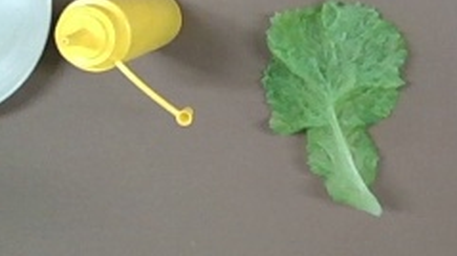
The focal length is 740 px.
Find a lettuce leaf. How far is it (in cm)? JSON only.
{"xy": [331, 81], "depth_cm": 58.7}
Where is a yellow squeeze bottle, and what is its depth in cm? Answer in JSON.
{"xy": [111, 29], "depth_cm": 46.7}
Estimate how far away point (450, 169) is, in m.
0.61
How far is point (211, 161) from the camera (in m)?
0.62
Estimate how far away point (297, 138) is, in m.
0.62
